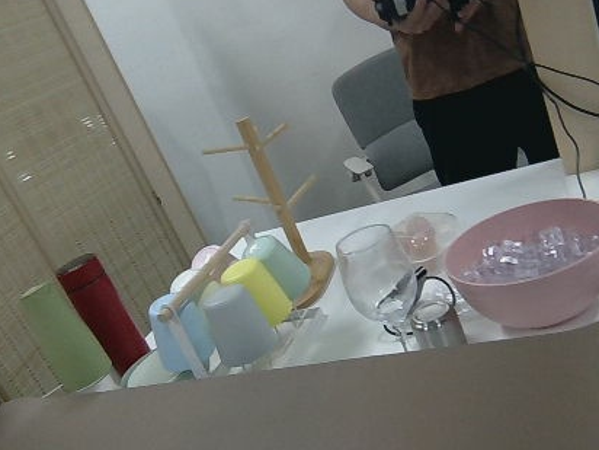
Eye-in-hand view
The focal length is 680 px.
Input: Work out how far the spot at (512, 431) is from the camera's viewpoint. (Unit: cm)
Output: Maybe 45.6 cm.
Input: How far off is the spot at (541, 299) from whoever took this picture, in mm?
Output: About 681 mm from the camera.
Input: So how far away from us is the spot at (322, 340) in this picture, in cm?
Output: It's 84.6 cm away.
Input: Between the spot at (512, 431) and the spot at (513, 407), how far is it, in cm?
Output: About 2.6 cm.
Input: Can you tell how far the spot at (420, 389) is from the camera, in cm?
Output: The depth is 55.1 cm.
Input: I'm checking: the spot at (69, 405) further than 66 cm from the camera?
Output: yes
